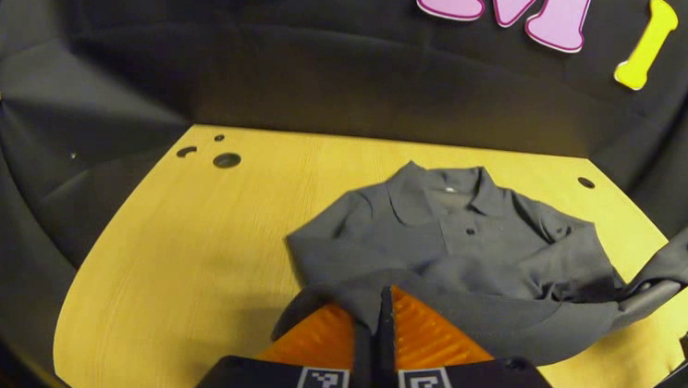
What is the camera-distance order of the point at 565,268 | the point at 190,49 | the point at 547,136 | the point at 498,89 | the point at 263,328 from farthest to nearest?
the point at 547,136
the point at 498,89
the point at 190,49
the point at 565,268
the point at 263,328

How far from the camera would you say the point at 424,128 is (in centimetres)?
59.2

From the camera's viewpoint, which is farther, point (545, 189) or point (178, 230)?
point (545, 189)

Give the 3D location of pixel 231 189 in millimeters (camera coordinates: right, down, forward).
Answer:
(-189, -5, 474)

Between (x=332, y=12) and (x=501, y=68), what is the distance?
0.332 meters

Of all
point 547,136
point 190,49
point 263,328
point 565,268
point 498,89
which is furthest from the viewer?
point 547,136

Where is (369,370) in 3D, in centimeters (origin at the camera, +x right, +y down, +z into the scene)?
(0.6, 6.7, 8.2)

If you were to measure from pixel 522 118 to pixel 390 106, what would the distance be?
30.2cm

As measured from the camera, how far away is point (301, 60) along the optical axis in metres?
0.464

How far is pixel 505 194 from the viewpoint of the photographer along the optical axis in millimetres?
493

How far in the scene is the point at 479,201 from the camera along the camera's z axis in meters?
0.481

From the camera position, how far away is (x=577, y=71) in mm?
424

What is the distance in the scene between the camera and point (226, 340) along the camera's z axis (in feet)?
0.875

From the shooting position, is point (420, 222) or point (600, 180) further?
point (600, 180)

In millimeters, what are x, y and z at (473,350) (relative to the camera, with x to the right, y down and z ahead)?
(44, 66, 86)

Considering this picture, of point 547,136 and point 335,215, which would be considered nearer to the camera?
point 335,215

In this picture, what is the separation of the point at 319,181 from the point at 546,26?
1.744ft

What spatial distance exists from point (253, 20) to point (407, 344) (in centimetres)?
51.2

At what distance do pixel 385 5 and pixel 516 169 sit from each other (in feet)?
1.604

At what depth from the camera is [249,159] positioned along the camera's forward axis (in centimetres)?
54.8

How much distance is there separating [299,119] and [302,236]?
307mm

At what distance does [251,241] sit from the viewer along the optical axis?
1.284 ft

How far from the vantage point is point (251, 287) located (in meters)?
0.329
